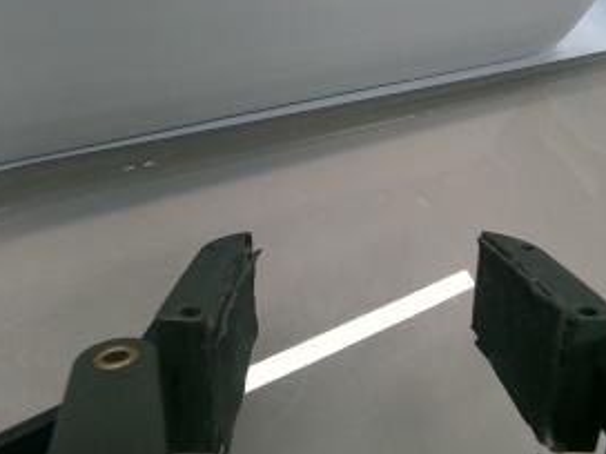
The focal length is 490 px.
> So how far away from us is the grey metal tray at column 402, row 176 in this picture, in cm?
approximately 16.0 cm
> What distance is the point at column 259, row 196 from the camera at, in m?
approximately 0.146 m
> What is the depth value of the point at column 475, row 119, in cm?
approximately 18.4 cm
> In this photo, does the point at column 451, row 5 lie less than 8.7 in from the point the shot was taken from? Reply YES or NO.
YES
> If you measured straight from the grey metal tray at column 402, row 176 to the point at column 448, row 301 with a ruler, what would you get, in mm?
approximately 46 mm
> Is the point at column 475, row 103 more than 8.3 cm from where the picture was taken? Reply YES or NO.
YES
